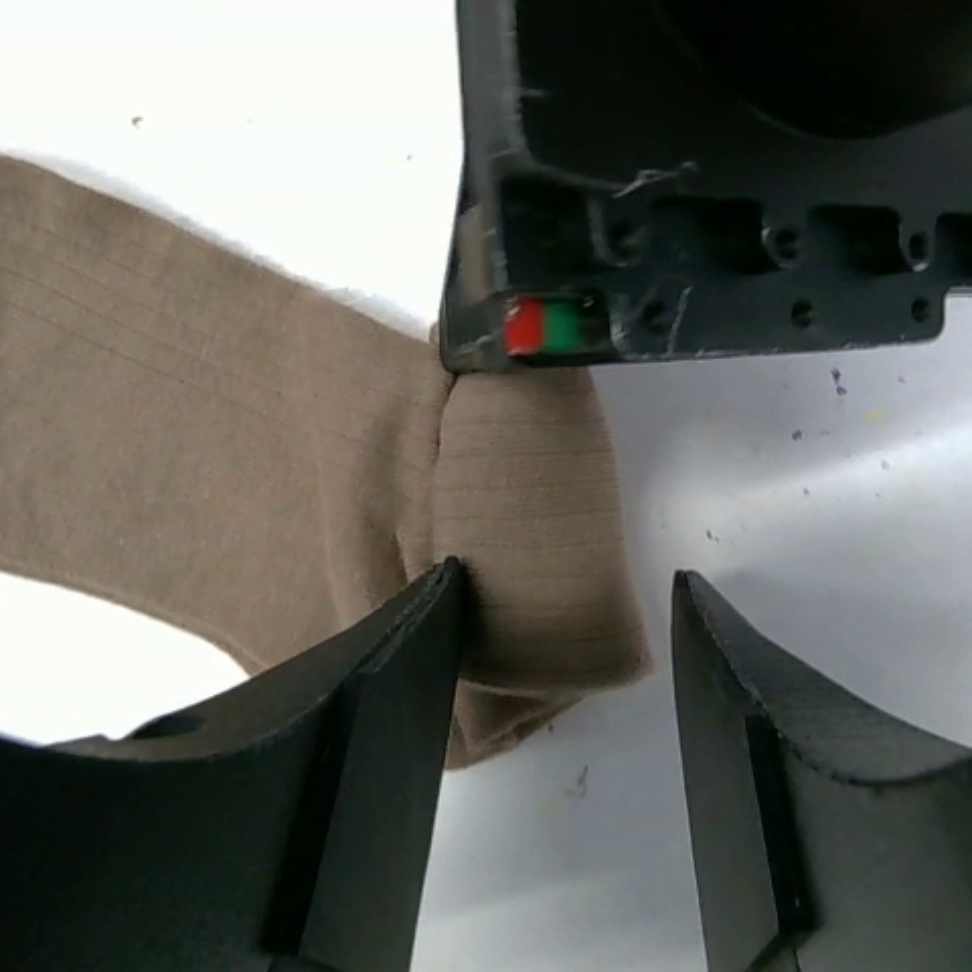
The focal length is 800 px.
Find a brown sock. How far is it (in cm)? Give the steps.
Pixel: (203, 446)
Endpoints: (213, 641), (340, 303)
Size in the image = sqrt((340 - 213)**2 + (641 - 303)**2) = 361 px
Real size ~ 8.0 cm
Distance = focal length * real size / size in the image = 800 * 8.0 / 361 = 17.7 cm
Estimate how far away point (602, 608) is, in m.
0.14
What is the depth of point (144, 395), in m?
0.17
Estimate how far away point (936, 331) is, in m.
0.10
